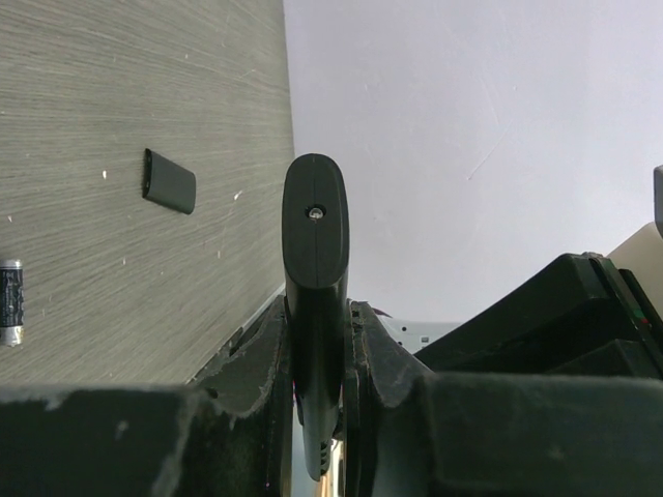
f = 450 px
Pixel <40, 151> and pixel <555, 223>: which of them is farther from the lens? pixel <555, 223>
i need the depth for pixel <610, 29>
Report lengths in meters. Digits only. 0.713
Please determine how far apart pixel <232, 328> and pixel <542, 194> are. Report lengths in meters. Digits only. 0.591
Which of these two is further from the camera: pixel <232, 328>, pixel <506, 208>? pixel <506, 208>
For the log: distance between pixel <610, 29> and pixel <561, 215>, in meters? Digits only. 0.309
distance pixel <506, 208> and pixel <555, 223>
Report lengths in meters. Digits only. 0.092
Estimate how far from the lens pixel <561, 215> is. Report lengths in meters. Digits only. 0.791
